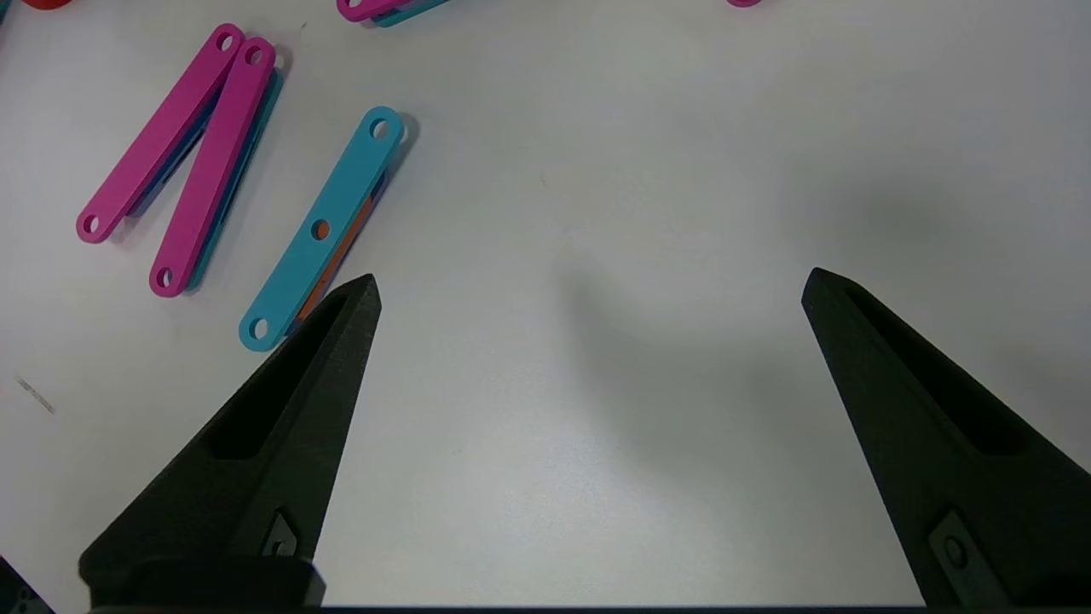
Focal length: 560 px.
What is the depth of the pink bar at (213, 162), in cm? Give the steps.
True size ≈ 12.8 cm
Edge pixels: (161, 296), (263, 39)
Apparent size = √((263 − 161)² + (296 − 39)²) = 277 px
Depth = focal length × true size / apparent size = 560 × 12.8 / 277 = 25.9 cm
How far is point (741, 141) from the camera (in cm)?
20.8
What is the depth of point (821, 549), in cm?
18.3
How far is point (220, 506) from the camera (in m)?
0.068
